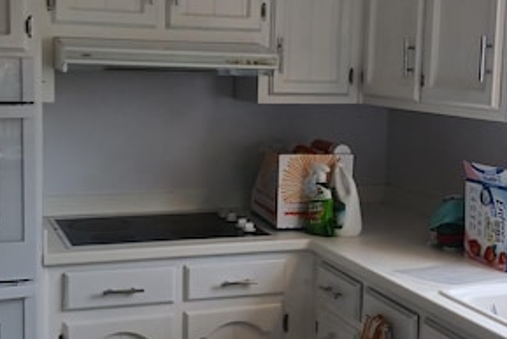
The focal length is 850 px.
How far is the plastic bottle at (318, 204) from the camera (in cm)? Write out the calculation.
Endpoints: (320, 164), (320, 236)
Real size ≈ 25.2 cm
Size in pixels = 236 - 164 = 72 px
Distance from the camera = focal length · real size / size in pixels = 850 · 25.2 / 72 = 297.5 cm
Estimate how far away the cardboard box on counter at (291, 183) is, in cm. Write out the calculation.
Endpoints: (256, 176), (352, 176)
Real size ≈ 34.2 cm
Size in pixels = 352 - 256 = 96 px
Distance from the camera = focal length · real size / size in pixels = 850 · 34.2 / 96 = 302.8 cm
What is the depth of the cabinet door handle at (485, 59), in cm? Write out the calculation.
Endpoints: (486, 36), (483, 84)
Real size ≈ 14.3 cm
Size in pixels = √((486 - 483)² + (84 - 36)²) = 48 px
Distance from the camera = focal length · real size / size in pixels = 850 · 14.3 / 48 = 253.2 cm
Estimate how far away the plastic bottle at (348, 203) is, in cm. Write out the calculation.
Endpoints: (341, 161), (348, 237)
Real size ≈ 26.7 cm
Size in pixels = √((348 - 341)² + (237 - 161)²) = 76 px
Distance from the camera = focal length · real size / size in pixels = 850 · 26.7 / 76 = 298.6 cm
